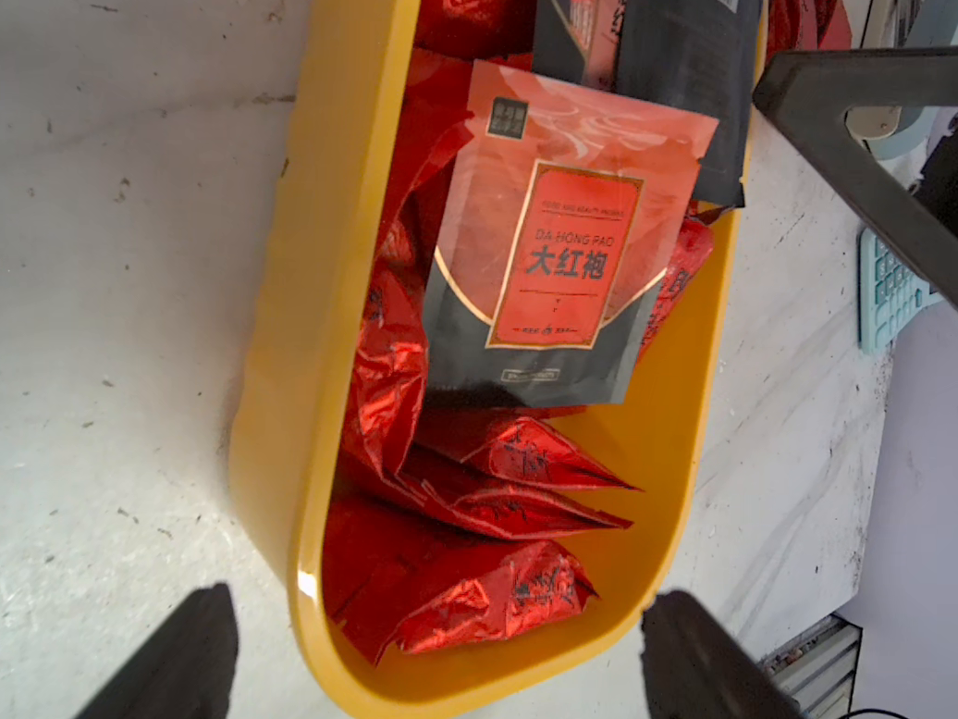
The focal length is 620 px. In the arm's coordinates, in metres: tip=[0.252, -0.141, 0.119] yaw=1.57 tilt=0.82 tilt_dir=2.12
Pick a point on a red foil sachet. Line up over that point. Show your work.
Red foil sachet: pixel (423, 587)
Spot straight below the gripper: (316, 531)
Offset right in the picture ≈ 0.034 m
Offset up in the picture ≈ -0.027 m
Picture right, in the arm's axes = (cos(yaw), sin(yaw)) = (cos(1.57), sin(1.57)) = (0.001, 1.000)
Picture up, in the arm's axes = (-sin(yaw), cos(yaw)) = (-1.000, 0.001)
Move = offset right × picture right + offset up × picture up = 0.034 × (0.001, 1.000) + (-0.027) × (-1.000, 0.001) = (0.027, 0.034) m
New position = tip + move = (0.252, -0.141) + (0.027, 0.034) = (0.279, -0.107) m
Distance to move = √(0.027² + 0.034²) = 0.043 m
Lined up to begin with (within 0.02 m)? 0.043 ≥ 0.02, so no
